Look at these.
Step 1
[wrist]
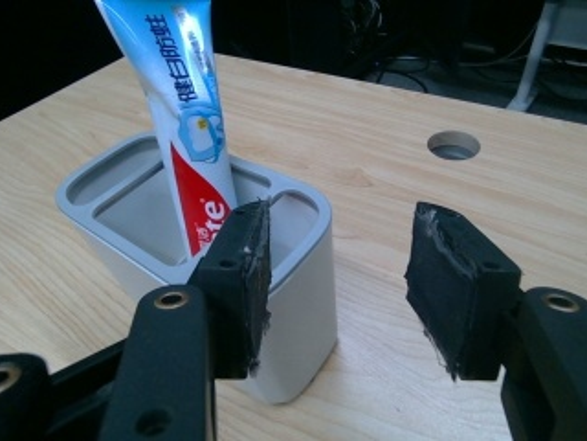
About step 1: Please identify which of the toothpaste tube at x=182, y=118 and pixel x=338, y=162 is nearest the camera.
Should be the toothpaste tube at x=182, y=118.
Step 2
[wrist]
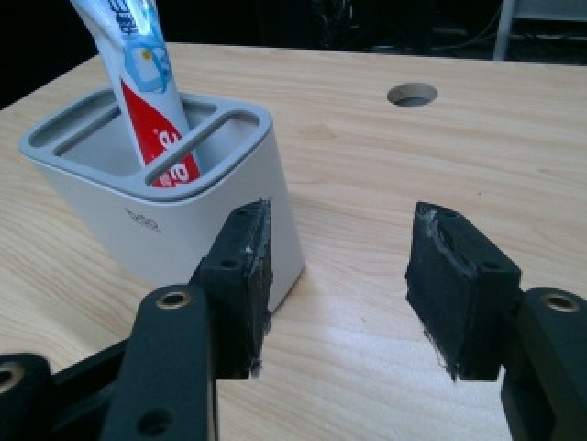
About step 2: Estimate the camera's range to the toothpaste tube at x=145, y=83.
About 0.209 m.
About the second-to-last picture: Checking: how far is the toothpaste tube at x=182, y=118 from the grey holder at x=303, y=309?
Just about 0.105 m.
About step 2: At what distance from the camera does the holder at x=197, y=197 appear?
Around 0.166 m.
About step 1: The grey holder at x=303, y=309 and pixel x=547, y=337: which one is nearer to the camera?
Looks like pixel x=547, y=337.
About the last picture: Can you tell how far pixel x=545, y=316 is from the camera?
I'd say 0.063 m.
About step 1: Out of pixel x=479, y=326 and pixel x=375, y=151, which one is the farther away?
Pixel x=375, y=151 is more distant.
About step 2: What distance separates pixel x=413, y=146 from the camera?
Estimated at 0.341 m.
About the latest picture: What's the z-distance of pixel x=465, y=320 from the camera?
0.075 m or so.
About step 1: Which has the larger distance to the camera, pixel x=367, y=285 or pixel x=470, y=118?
Pixel x=470, y=118 is more distant.
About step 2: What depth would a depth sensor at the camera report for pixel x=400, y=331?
It's roughly 0.225 m from the lens.
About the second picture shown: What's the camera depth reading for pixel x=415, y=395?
The camera is 0.199 m from pixel x=415, y=395.
